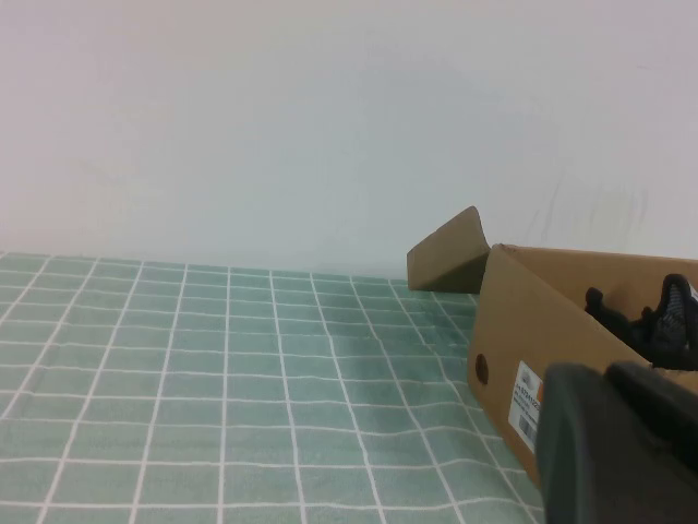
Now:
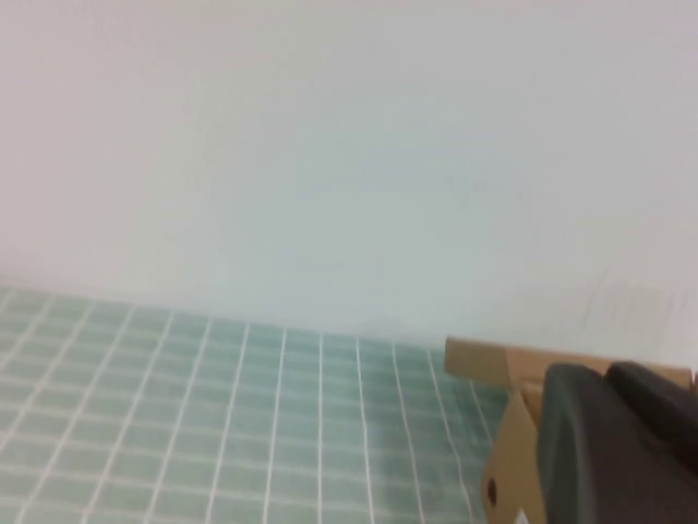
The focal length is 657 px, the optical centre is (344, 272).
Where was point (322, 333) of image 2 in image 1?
[271, 271]
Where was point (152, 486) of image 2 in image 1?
[81, 397]
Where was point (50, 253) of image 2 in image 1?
out of view
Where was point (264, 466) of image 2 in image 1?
[217, 375]
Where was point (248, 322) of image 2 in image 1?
[186, 265]
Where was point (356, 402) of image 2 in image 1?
[316, 321]
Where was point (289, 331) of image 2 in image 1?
[234, 271]
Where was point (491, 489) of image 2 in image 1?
[480, 365]
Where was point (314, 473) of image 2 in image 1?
[278, 377]
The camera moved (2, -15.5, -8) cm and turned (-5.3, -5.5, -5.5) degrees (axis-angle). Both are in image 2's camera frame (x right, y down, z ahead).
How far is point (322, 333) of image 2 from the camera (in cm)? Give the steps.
Same point in image 1: (271, 271)
Lens distortion: small
With the camera's turn undone = (271, 271) rotated by (5.3, 5.5, 5.5) degrees = (337, 206)
Disparity in y = 206 - 333 = -127 px
Pixels from centre = 206 - 272 = -66 px
Depth = (focal length * move down - pixels from centre * move ahead) / disparity = (657 * (-15.5) - (-66) * (-8)) / (-127) = (-10183.5 - 528) / (-127) = -10711.5 / (-127) = 84.3 cm
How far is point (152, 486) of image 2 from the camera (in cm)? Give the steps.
Same point in image 1: (81, 397)
Lens distortion: small
With the camera's turn undone = (81, 397) rotated by (5.3, 5.5, 5.5) degrees = (147, 310)
Disparity in y = 310 - 486 = -176 px
Pixels from centre = 310 - 272 = 38 px
Depth = (focal length * move down - pixels from centre * move ahead) / disparity = (657 * (-15.5) - 38 * (-8)) / (-176) = (-10183.5 - (-304)) / (-176) = -9879.5 / (-176) = 56.1 cm
